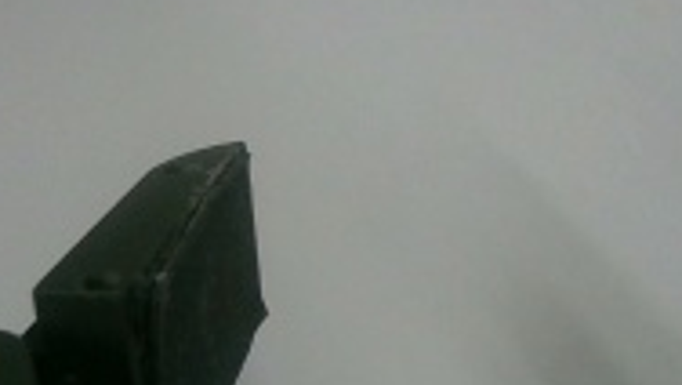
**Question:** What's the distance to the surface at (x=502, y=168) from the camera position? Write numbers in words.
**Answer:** Eighteen centimetres.

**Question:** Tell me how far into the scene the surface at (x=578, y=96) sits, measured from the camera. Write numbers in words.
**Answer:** Eighteen centimetres.

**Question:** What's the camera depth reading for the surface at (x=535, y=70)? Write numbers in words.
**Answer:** Nineteen centimetres.

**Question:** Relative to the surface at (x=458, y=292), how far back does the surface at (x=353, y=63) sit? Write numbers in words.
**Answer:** Five centimetres.

